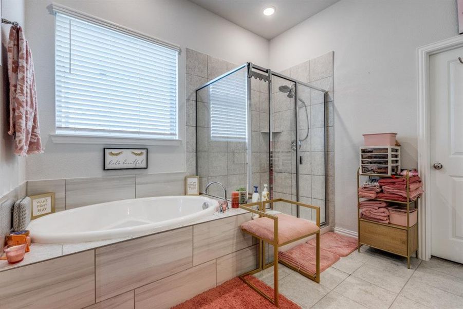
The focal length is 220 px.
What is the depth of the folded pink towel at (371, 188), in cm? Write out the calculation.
Opposite edges: (360, 186), (380, 189)
Real size ~ 20.5 cm
Apparent size = sqrt((380 - 360)**2 + (189 - 186)**2) = 20 px
Depth = focal length * real size / apparent size = 220 * 20.5 / 20 = 225.5 cm
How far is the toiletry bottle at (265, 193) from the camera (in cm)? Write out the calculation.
Opposite edges: (265, 184), (265, 201)
Real size ~ 16.8 cm
Apparent size = 201 - 184 = 17 px
Depth = focal length * real size / apparent size = 220 * 16.8 / 17 = 217.4 cm
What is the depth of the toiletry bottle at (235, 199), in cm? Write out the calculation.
Opposite edges: (235, 191), (235, 208)
Real size ~ 15.8 cm
Apparent size = 208 - 191 = 17 px
Depth = focal length * real size / apparent size = 220 * 15.8 / 17 = 204.5 cm
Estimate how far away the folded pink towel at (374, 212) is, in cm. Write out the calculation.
Opposite edges: (360, 211), (388, 212)
Real size ~ 27.5 cm
Apparent size = sqrt((388 - 360)**2 + (212 - 211)**2) = 28 px
Depth = focal length * real size / apparent size = 220 * 27.5 / 28 = 216.1 cm
